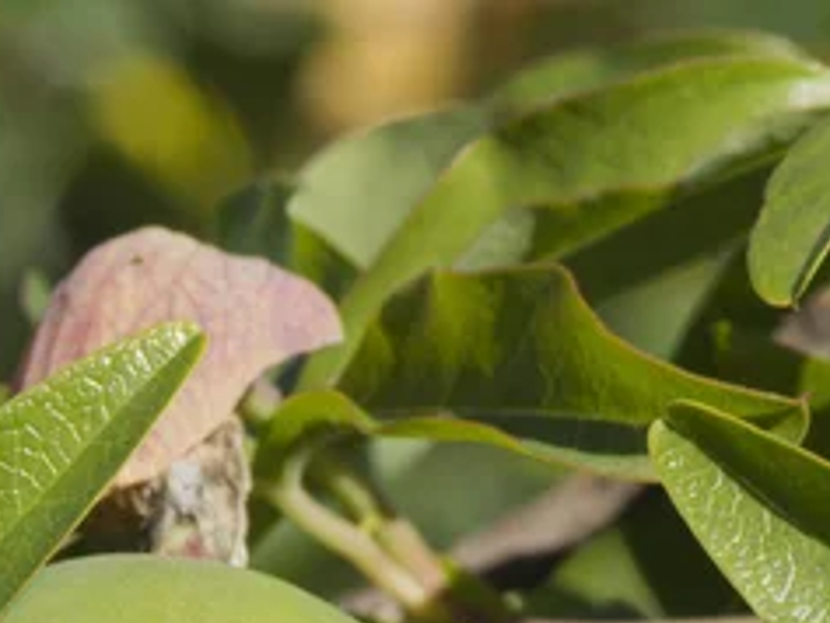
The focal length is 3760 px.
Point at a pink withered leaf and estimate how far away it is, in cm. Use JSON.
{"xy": [194, 295], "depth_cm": 22.2}
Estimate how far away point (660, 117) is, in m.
0.239
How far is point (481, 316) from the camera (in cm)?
22.2
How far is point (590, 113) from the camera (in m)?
0.242
